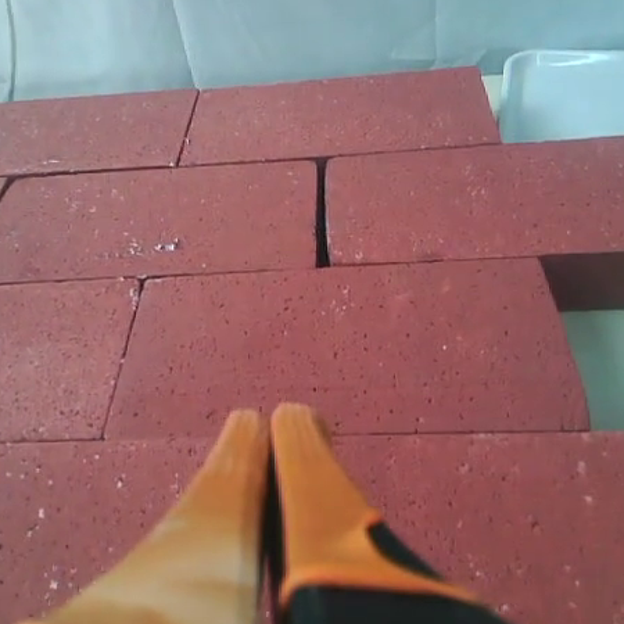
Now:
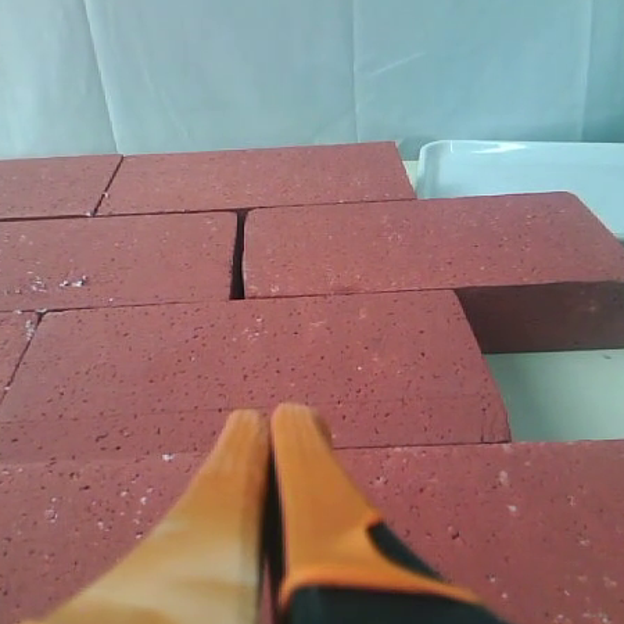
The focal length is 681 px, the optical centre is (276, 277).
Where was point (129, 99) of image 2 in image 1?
[199, 18]
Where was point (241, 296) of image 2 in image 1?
[327, 263]
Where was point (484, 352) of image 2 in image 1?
[564, 311]
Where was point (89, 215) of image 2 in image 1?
[173, 166]
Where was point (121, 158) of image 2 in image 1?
[197, 94]
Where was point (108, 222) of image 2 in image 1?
[192, 174]
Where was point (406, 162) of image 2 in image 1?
[489, 81]
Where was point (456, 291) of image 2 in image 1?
[541, 260]
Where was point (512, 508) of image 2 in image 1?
[588, 498]
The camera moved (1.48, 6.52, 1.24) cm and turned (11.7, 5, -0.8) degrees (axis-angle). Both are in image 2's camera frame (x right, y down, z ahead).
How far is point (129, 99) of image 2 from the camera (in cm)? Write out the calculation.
In image 1: (199, 18)
Lens distortion: small
Without the rotation = (199, 18) rotated by (-11.7, -5, 0.8) degrees = (146, 164)
Disparity in y = 164 - 99 = 65 px
Pixels from centre = 164 - 277 = -113 px
Depth = (focal length * move down - pixels from centre * move ahead) / disparity = (681 * 6.52 - (-113) * 1.24) / 65 = (4440.12 - (-140.12)) / 65 = 4580.24 / 65 = 70.5 cm
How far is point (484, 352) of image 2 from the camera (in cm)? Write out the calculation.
In image 1: (564, 311)
Lens distortion: small
Without the rotation = (564, 311) rotated by (-11.7, -5, 0.8) degrees = (503, 454)
Disparity in y = 454 - 352 = 102 px
Pixels from centre = 454 - 277 = 177 px
Depth = (focal length * move down - pixels from centre * move ahead) / disparity = (681 * 6.52 - 177 * 1.24) / 102 = (4440.12 - 219.48) / 102 = 4220.64 / 102 = 41.4 cm
